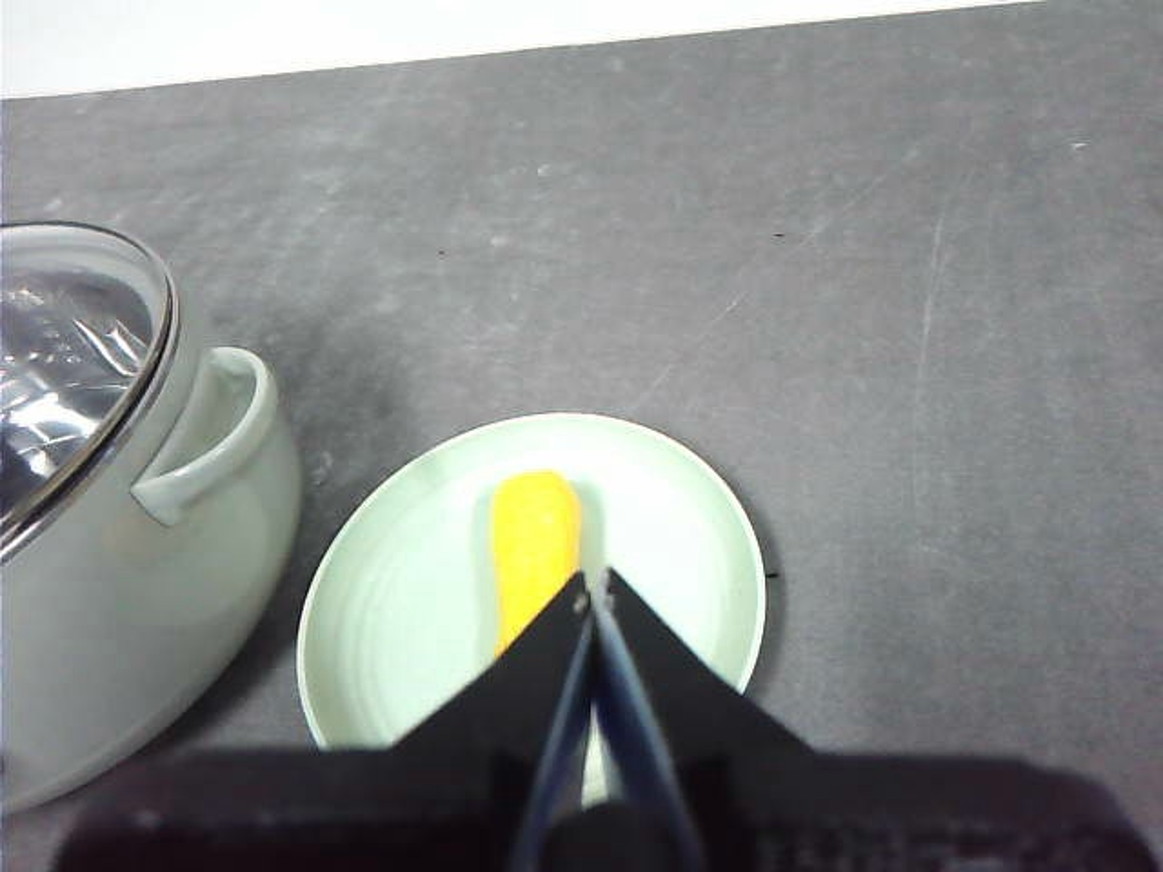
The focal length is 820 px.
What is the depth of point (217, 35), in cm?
77.0
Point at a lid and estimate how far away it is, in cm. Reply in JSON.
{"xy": [73, 384], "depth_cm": 43.2}
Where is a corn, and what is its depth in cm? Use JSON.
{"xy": [535, 545], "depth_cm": 34.4}
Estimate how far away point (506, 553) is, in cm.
34.7
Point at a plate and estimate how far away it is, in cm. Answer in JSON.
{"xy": [389, 618], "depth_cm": 37.2}
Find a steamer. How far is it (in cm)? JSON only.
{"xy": [157, 545], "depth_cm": 30.2}
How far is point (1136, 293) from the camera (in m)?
0.434
